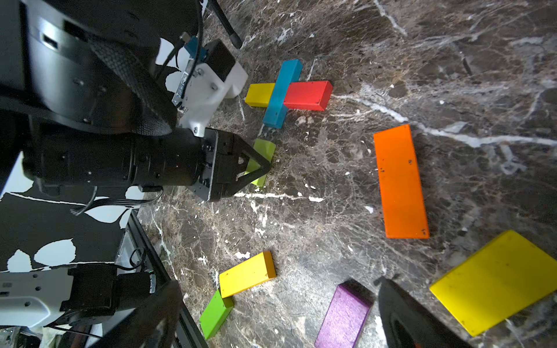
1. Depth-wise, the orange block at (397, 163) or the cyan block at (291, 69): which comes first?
The orange block
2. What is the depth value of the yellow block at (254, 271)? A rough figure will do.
24 cm
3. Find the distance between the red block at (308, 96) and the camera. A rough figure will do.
24 cm
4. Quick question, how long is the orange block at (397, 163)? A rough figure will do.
9 cm
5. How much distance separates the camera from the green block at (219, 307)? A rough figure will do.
27 cm
